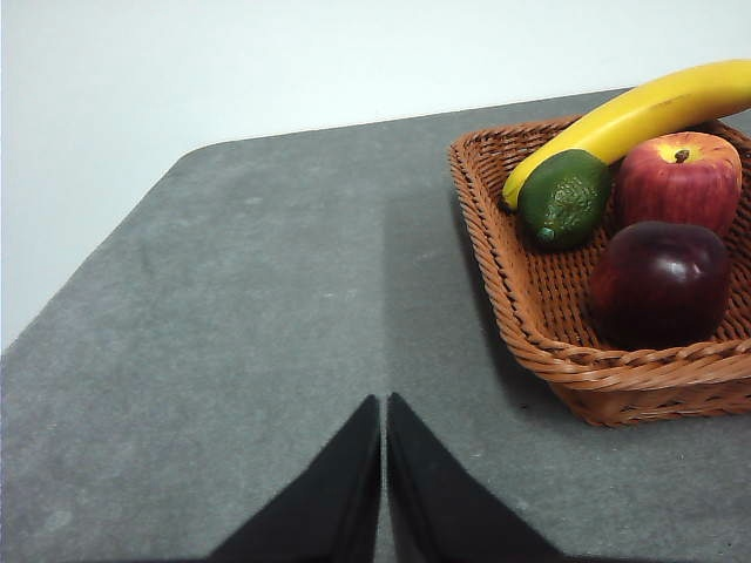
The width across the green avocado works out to 5.3 centimeters.
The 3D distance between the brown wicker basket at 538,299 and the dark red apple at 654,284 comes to 8.6 centimeters.
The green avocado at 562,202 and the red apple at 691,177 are 7.0 centimeters apart.
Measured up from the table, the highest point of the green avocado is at 6.7 centimeters.
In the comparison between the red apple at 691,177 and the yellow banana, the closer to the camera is the red apple.
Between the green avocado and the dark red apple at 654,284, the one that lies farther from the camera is the green avocado.
